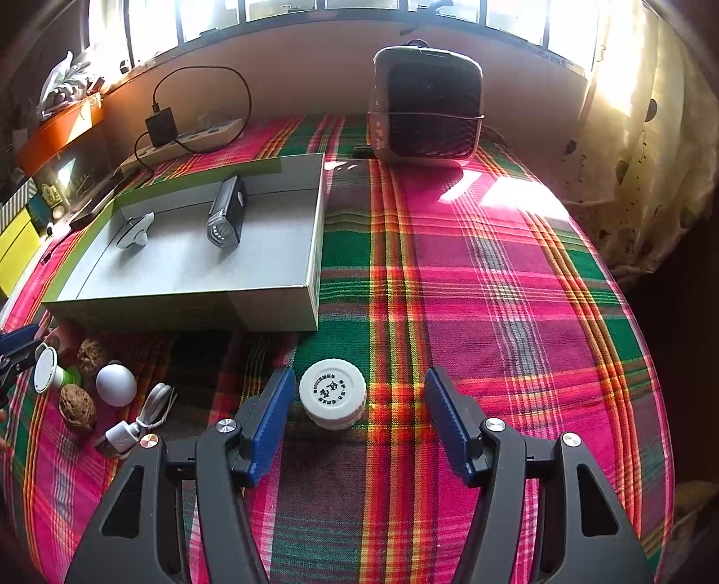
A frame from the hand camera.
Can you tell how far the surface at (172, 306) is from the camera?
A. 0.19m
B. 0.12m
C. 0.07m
B
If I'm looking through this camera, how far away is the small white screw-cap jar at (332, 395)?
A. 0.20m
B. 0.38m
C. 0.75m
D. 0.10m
D
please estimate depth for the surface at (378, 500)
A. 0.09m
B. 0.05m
A
